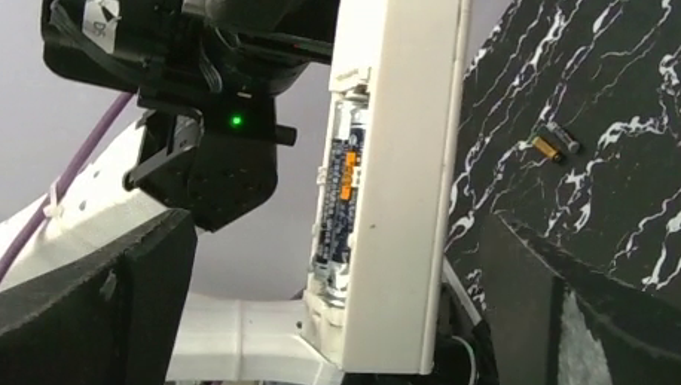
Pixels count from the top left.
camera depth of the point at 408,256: 0.133 metres
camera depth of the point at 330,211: 0.143 metres
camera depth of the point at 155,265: 0.122 metres
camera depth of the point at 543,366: 0.096 metres
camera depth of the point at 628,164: 0.520 metres
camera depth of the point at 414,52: 0.131 metres
